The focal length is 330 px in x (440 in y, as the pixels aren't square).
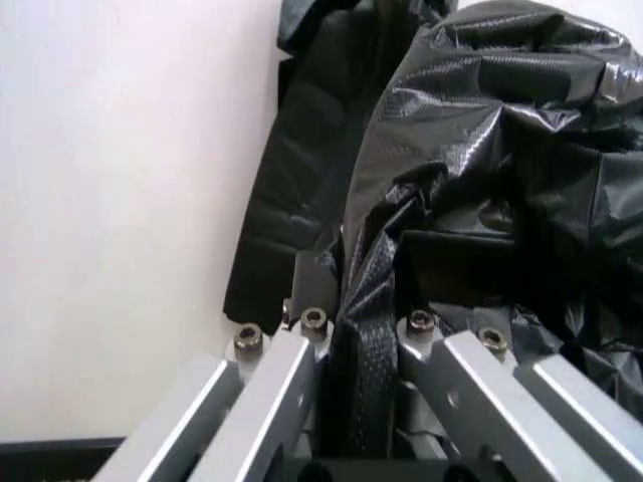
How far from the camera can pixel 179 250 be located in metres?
0.396

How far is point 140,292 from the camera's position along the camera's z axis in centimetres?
39.3

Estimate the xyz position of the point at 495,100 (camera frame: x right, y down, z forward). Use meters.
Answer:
(0.064, -0.038, 0.117)

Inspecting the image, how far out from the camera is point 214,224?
401 mm

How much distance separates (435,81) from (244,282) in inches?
12.67

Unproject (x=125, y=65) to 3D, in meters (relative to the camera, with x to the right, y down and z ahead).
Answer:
(-0.196, -0.133, 0.325)

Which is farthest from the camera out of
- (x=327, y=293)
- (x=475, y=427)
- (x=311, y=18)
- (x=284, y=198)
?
(x=284, y=198)

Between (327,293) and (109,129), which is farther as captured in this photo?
(109,129)

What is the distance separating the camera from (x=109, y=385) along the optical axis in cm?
41.3

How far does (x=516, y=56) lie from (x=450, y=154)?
40mm

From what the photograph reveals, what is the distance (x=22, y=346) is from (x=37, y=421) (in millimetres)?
82

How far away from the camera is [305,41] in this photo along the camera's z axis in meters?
0.326

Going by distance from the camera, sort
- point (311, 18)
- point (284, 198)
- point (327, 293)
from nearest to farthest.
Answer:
point (327, 293) → point (311, 18) → point (284, 198)

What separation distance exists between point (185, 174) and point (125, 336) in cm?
17.4

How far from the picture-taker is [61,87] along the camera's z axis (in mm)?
312

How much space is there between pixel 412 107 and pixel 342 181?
0.282 meters

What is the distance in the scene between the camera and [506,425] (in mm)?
62

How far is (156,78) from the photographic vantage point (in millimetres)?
337

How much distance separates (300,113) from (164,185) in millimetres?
167

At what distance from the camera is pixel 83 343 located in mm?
388

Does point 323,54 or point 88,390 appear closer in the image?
point 323,54

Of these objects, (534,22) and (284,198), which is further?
(284,198)

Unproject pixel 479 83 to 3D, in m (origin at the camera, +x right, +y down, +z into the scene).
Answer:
(0.058, -0.043, 0.118)
